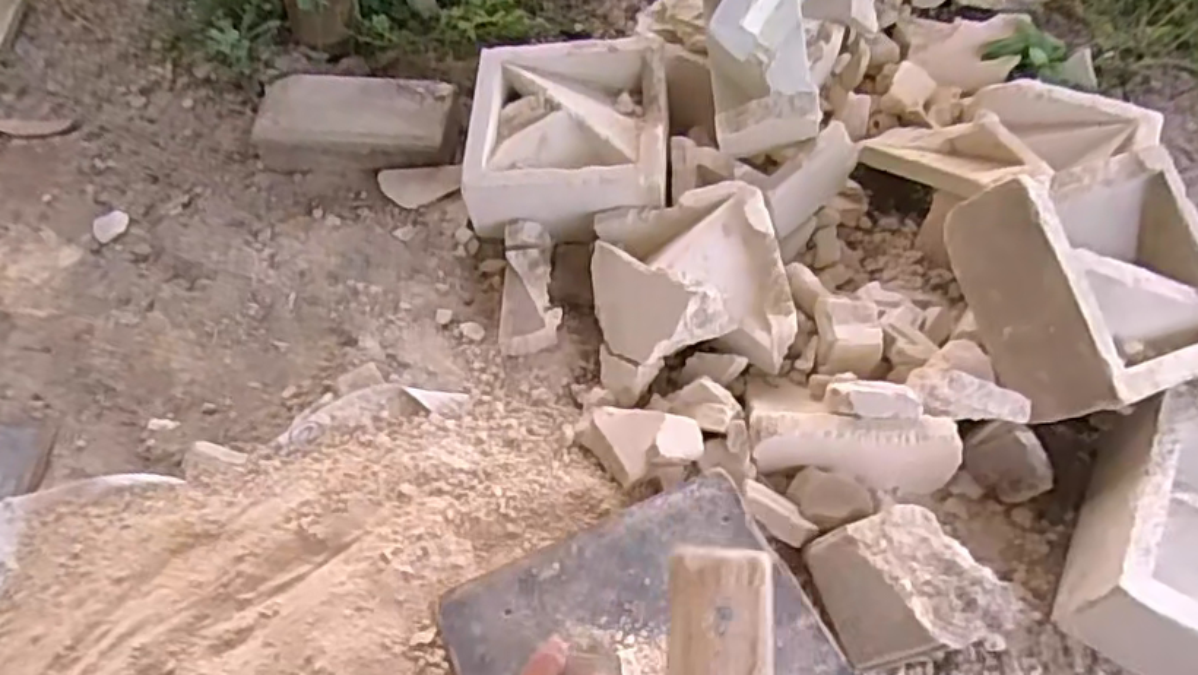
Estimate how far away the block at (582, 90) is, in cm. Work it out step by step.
Endpoints: (466, 141), (668, 141)
Actual size ≈ 21.2 cm
Apparent size = 668 - 466 = 202 px
Focal length ≈ 840 px
Depth = focal length * actual size / apparent size = 840 * 21.2 / 202 = 88.2 cm
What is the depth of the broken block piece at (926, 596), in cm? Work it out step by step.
Endpoints: (847, 654), (1009, 584)
Actual size ≈ 13.6 cm
Apparent size = sqrt((1009 - 847)^2 + (654 - 584)^2) = 176 px
Depth = focal length * actual size / apparent size = 840 * 13.6 / 176 = 64.9 cm
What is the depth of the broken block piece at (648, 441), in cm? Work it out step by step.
Endpoints: (577, 438), (704, 448)
Actual size ≈ 10.5 cm
Apparent size = sqrt((704 - 577)^2 + (448 - 438)^2) = 127 px
Depth = focal length * actual size / apparent size = 840 * 10.5 / 127 = 69.4 cm
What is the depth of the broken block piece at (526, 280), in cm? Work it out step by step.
Endpoints: (535, 221), (528, 354)
Actual size ≈ 13.2 cm
Apparent size = sqrt((535 - 528)^2 + (354 - 221)^2) = 133 px
Depth = focal length * actual size / apparent size = 840 * 13.2 / 133 = 83.4 cm
